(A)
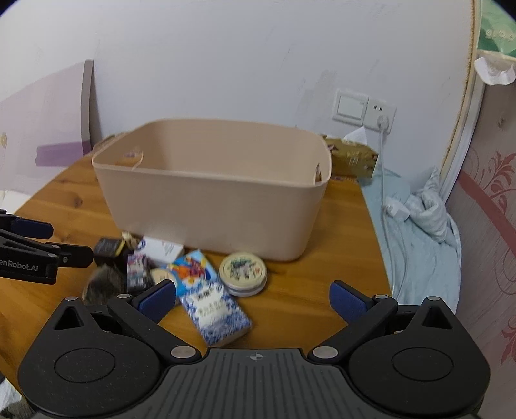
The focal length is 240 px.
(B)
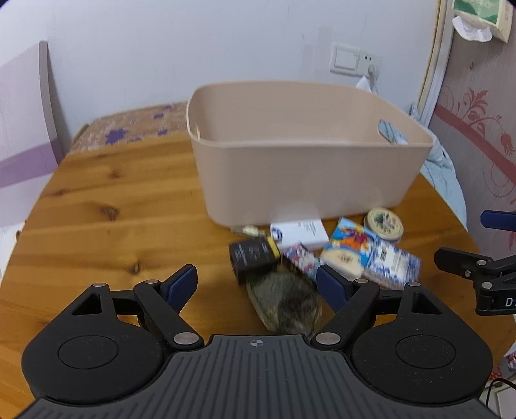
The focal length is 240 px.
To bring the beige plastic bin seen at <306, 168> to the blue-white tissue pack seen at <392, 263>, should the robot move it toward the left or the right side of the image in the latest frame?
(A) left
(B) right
(B) right
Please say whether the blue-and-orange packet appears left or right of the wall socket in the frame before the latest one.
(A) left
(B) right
(A) left
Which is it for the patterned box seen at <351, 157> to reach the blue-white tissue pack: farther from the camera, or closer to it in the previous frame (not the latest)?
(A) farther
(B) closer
(B) closer
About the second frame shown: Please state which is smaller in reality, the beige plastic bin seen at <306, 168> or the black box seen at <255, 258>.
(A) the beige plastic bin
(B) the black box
(B) the black box
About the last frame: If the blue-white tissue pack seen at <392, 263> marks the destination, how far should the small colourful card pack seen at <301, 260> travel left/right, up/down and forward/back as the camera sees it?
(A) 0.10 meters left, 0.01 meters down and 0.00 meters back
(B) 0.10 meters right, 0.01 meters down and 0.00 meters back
(B) 0.10 meters right, 0.01 meters down and 0.00 meters back
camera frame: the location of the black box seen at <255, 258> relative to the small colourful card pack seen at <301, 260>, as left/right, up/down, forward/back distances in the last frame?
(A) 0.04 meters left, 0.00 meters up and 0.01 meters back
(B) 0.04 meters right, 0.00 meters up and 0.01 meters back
(A) 0.04 meters left, 0.00 meters up and 0.01 meters back
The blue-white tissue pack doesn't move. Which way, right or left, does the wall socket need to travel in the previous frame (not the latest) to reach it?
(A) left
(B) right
(A) left
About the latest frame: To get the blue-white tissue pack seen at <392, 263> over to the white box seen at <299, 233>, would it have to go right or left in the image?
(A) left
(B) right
(A) left
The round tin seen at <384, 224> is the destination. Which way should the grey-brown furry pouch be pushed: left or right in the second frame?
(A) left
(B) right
(B) right
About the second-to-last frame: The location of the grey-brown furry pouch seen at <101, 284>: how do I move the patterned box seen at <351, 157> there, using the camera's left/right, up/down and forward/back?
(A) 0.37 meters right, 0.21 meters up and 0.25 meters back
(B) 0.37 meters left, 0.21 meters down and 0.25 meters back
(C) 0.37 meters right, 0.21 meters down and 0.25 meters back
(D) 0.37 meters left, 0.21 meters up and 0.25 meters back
(B) 0.37 meters left, 0.21 meters down and 0.25 meters back
